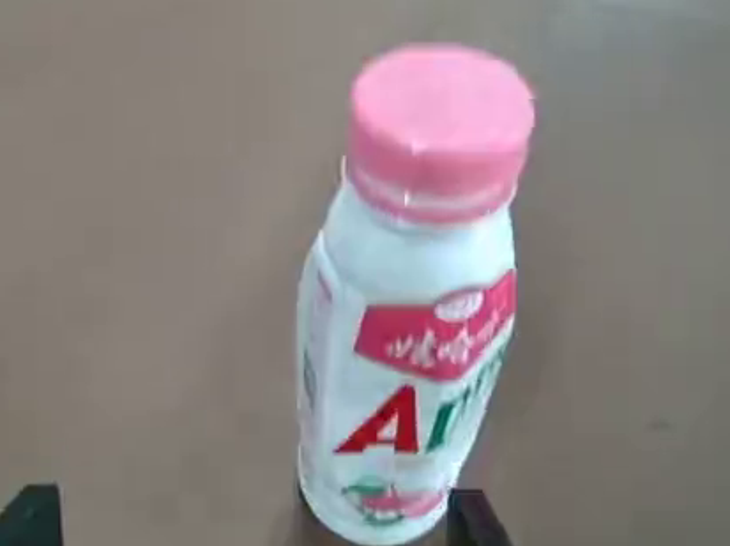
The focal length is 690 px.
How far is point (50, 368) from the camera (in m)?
0.339
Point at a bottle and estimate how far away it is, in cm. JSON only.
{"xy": [407, 285], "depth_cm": 16.3}
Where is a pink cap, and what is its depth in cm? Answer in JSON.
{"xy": [442, 113], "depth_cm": 14.3}
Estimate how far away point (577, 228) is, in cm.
39.0
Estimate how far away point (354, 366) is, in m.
0.187
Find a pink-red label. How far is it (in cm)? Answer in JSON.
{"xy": [435, 340], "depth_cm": 17.2}
